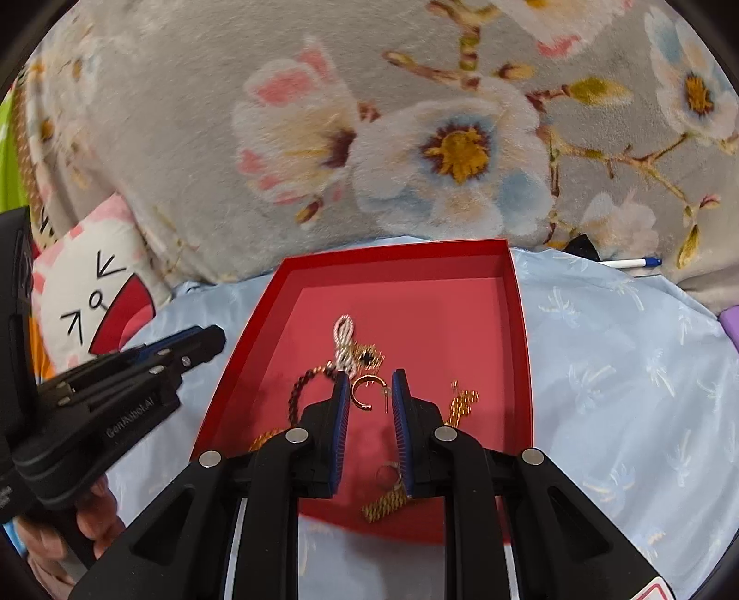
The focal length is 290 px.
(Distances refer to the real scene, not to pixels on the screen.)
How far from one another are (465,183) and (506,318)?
14.6 cm

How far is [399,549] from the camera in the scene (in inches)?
5.50

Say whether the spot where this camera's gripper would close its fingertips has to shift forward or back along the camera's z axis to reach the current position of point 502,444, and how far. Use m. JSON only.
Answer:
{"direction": "forward", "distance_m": 0.043}

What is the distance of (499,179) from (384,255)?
149 millimetres

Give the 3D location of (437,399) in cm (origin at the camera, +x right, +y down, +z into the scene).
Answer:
(5.2, 6.9, 21.2)

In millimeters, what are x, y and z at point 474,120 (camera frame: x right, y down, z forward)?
(95, -175, 209)

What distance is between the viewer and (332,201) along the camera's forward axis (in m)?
0.328

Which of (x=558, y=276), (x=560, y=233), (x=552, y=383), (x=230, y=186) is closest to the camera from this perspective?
(x=552, y=383)

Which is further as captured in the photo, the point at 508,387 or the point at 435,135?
the point at 435,135

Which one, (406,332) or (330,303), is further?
(330,303)

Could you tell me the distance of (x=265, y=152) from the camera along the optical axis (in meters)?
0.282

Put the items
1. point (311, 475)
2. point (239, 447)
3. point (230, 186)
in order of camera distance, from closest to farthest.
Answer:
point (311, 475) → point (239, 447) → point (230, 186)

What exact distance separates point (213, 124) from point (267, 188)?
115 mm

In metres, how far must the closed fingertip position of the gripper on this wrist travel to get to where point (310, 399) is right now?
0.133

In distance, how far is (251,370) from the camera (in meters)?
0.258

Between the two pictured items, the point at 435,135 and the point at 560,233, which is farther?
the point at 560,233

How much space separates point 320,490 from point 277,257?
41.2 cm

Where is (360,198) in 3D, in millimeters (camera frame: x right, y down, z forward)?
(-12, -131, 318)

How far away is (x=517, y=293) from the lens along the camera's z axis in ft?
0.636

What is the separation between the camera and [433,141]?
9.39 inches

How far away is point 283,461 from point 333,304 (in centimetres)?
25.2

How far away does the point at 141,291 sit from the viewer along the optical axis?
0.429 metres

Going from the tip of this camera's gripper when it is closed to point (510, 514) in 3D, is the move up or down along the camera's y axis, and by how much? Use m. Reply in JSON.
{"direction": "down", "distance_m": 0.021}

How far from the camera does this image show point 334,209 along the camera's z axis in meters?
0.338

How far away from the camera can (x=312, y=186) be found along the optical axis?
315 millimetres

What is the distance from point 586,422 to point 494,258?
0.171 metres

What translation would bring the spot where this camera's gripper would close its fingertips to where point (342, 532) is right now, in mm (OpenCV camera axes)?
(-22, 121, 28)
